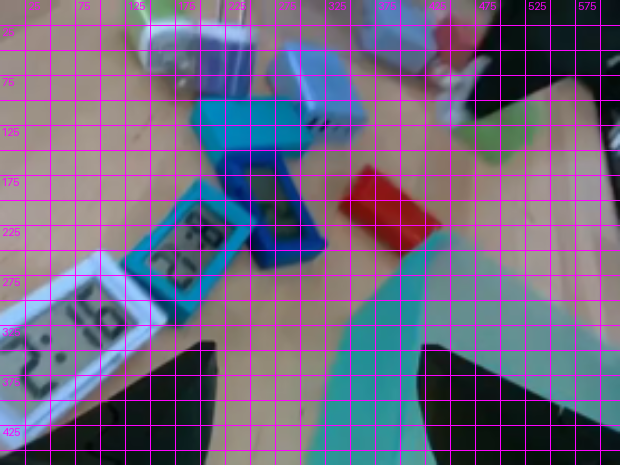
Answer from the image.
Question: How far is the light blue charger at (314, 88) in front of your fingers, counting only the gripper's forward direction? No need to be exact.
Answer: Roughly 21 cm ahead of the tips.

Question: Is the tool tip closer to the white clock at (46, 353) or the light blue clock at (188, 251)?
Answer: the white clock

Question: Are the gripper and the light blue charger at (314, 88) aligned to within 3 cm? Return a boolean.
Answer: False

